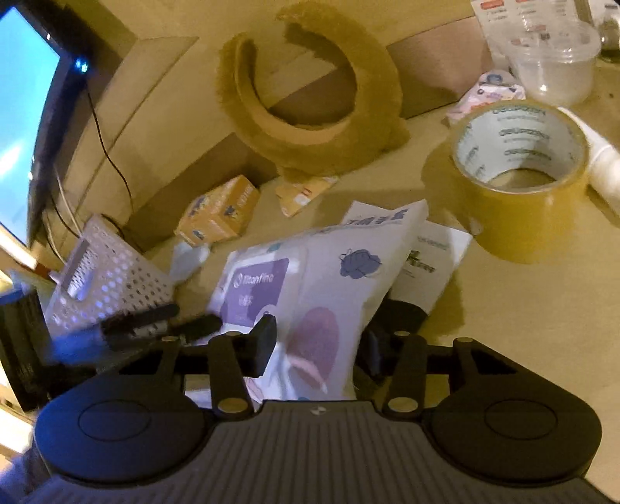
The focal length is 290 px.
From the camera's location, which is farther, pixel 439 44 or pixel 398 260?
pixel 439 44

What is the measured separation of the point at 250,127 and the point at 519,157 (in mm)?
253

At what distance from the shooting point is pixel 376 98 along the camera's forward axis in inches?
8.54

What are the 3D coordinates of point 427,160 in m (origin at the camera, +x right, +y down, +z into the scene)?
(0.097, -0.084, 0.237)

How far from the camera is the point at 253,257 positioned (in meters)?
0.20

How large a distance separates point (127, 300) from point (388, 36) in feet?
1.35

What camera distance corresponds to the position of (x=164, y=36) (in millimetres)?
211

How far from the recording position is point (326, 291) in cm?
13.5

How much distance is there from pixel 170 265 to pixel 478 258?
44.8 cm

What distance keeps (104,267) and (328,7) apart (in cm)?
36.6

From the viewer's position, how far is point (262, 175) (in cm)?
37.8

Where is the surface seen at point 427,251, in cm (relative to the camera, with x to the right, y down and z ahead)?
(7.4, -0.2, 18.9)

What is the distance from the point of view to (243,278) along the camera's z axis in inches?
7.82

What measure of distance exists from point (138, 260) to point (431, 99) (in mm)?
412

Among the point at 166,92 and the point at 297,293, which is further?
the point at 166,92

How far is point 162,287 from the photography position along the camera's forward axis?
364 mm

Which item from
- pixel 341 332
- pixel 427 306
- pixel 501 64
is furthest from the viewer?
pixel 501 64

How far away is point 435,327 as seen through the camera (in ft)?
0.53

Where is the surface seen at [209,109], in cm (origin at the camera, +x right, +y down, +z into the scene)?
(-13.0, -17.1, 29.3)

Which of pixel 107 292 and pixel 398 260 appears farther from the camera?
pixel 107 292

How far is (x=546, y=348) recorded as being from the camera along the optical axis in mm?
114

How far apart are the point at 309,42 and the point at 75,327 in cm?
37.7

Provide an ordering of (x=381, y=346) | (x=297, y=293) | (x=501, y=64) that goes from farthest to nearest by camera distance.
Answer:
(x=501, y=64) > (x=297, y=293) > (x=381, y=346)
